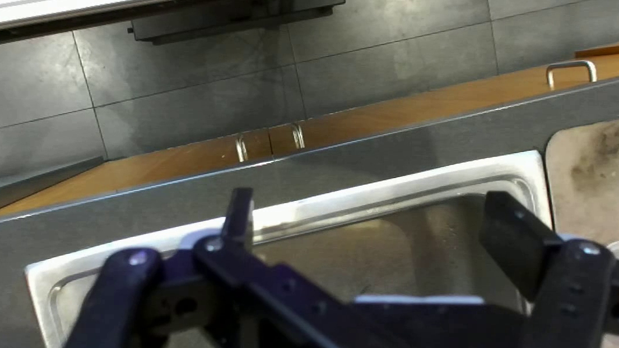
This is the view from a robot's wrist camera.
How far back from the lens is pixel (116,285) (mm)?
Its depth is about 95 mm.

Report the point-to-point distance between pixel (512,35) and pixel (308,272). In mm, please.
Looks like 1290 mm.

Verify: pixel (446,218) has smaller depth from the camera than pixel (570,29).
yes

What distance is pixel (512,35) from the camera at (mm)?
1490 mm.

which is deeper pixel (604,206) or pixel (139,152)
Pixel (139,152), by depth.

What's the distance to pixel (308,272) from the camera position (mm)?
597 mm, roughly.

